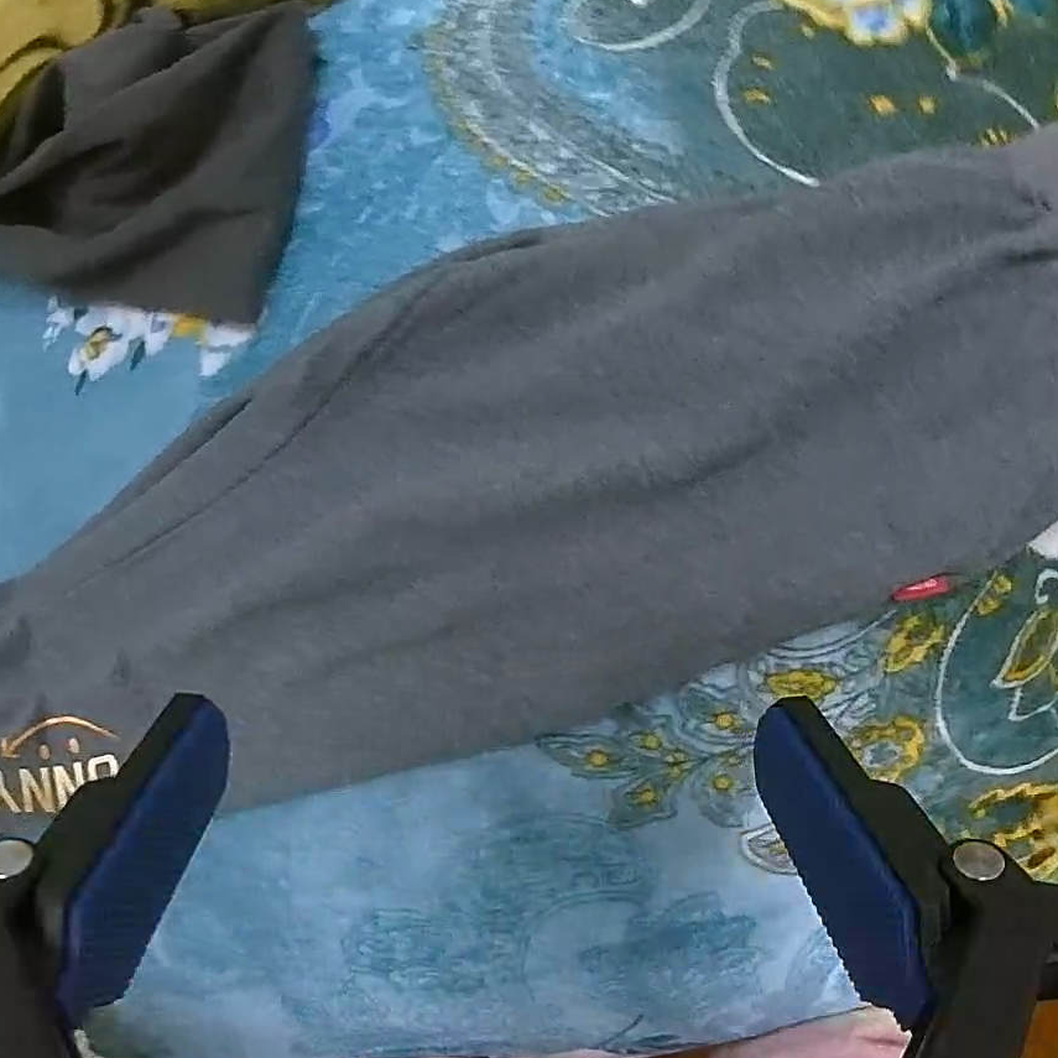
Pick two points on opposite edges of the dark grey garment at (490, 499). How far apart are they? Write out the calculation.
Real span ≈ 21.2 cm
Opposite edges: (406, 278), (576, 724)
Span in pixels = √((576 - 406)² + (724 - 278)²) = 477 px
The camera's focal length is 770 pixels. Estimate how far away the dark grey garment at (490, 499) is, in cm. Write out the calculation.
Distance = focal length × real span / span in pixels = 770 × 21.2 / 477 = 34.2 cm
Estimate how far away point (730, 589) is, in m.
0.302
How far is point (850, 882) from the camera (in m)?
0.079
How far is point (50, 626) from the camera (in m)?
0.409
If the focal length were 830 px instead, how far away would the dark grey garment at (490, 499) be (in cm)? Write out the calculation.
Distance = focal length × real span / span in pixels = 830 × 21.2 / 477 = 36.9 cm
